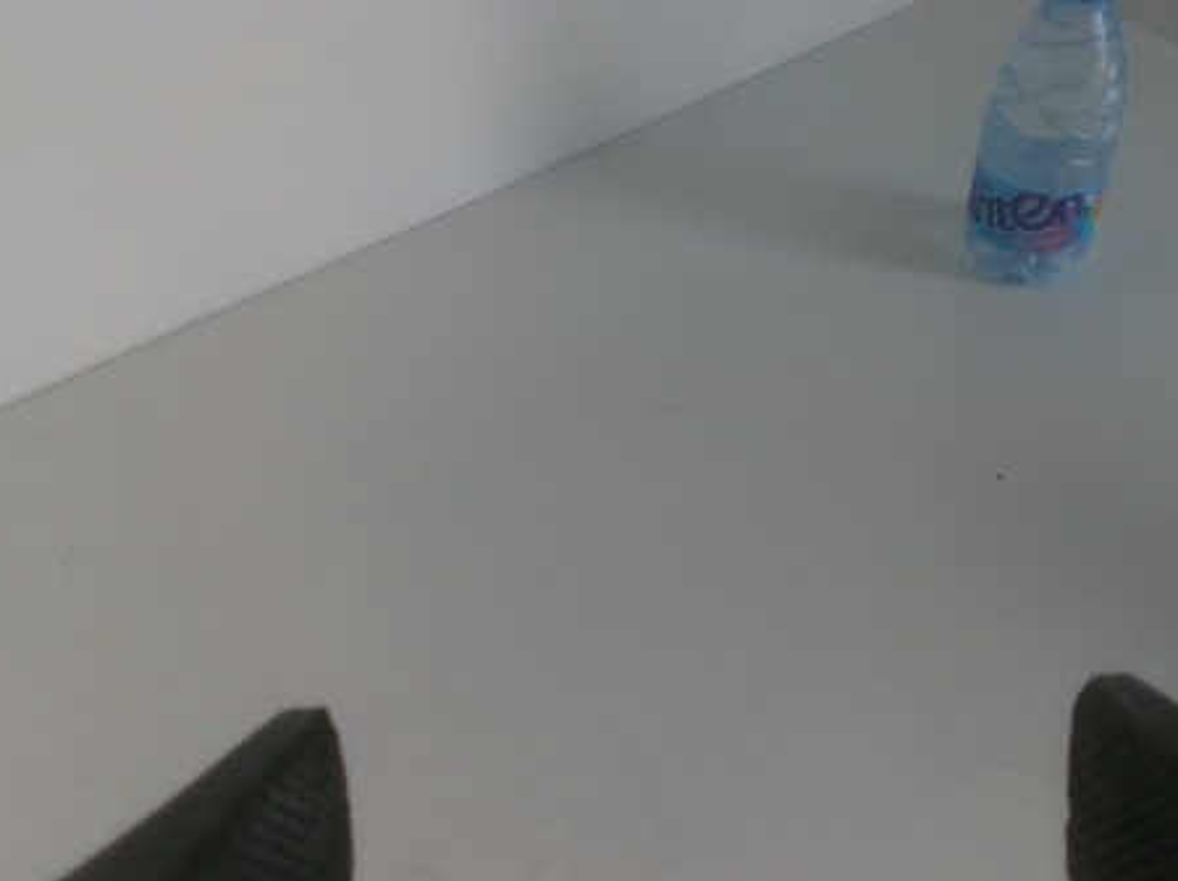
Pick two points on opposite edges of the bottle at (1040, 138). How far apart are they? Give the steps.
Actual span ≈ 6.3 cm
Edges: (983, 127), (1116, 154)
Span in pixels = √((1116 − 983)² + (154 − 127)²) = 136 px
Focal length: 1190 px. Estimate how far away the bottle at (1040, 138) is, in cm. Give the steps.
Depth = focal length × actual span ÷ span in pixels = 1190 × 6.3 ÷ 136 = 55.1 cm
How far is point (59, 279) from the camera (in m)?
0.561
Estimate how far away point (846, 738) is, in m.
0.440
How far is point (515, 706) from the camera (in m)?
0.457
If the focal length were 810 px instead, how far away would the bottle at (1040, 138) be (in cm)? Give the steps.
Depth = focal length × actual span ÷ span in pixels = 810 × 6.3 ÷ 136 = 37.5 cm
